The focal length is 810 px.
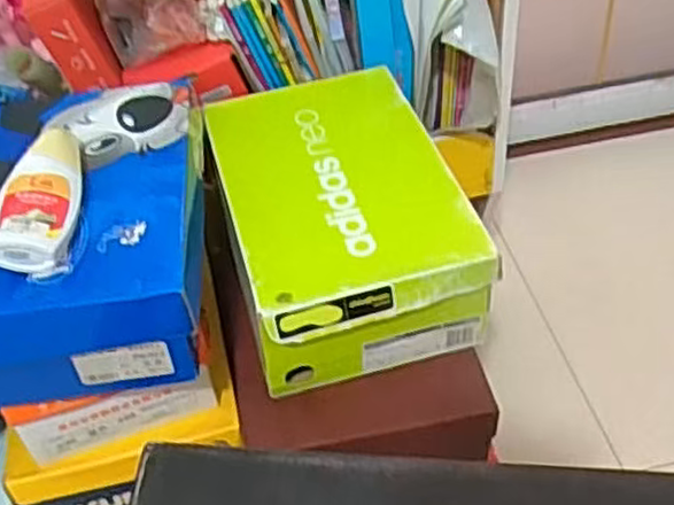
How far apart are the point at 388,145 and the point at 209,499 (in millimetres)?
462

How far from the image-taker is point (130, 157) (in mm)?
670

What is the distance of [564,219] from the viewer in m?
1.32

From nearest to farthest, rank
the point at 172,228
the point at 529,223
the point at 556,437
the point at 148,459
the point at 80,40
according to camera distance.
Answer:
the point at 148,459 < the point at 172,228 < the point at 80,40 < the point at 556,437 < the point at 529,223

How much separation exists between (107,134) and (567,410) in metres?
0.67

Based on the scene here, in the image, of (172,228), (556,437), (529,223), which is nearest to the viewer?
(172,228)

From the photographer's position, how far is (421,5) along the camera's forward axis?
0.80 m

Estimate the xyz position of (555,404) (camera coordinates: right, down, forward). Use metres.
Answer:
(0.279, 0.195, 1.046)

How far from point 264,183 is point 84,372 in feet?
0.74

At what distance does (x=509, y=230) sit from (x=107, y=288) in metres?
0.85

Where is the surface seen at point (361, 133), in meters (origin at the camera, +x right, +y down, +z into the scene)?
(0.022, -0.110, 0.755)

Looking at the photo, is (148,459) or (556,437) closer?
(148,459)

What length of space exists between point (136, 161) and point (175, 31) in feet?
0.68

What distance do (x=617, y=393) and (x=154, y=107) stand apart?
0.69 meters

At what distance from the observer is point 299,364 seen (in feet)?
2.16

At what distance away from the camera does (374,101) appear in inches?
30.86

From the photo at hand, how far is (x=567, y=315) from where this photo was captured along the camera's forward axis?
115.9 centimetres

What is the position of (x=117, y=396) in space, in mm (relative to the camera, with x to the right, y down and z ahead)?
(-180, 118, 663)

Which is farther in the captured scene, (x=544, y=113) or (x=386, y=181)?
(x=544, y=113)

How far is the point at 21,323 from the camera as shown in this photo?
0.58 metres

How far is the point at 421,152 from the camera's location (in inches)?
28.33

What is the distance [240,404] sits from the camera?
70.3cm

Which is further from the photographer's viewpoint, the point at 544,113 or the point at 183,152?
the point at 544,113
